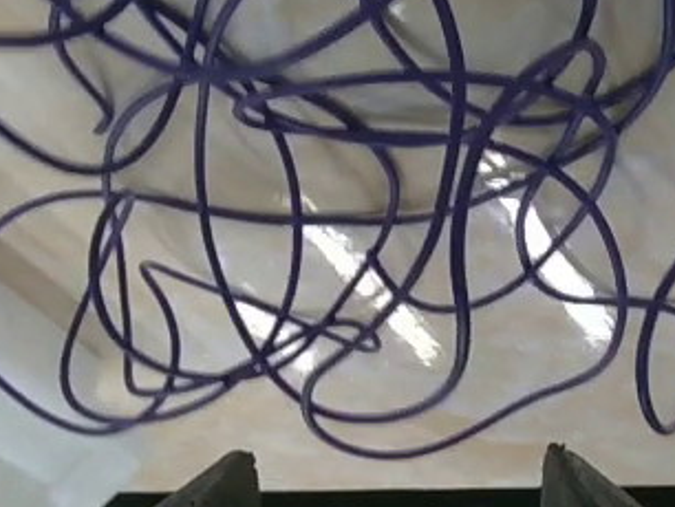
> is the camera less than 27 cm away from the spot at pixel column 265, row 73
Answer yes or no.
yes
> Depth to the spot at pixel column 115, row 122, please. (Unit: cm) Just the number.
18.4
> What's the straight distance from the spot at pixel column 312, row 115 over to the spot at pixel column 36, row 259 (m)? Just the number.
0.108
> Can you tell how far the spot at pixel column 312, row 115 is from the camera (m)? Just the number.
0.165
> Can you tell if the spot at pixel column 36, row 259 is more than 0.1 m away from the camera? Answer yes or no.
yes
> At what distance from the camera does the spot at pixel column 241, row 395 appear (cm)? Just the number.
27.2
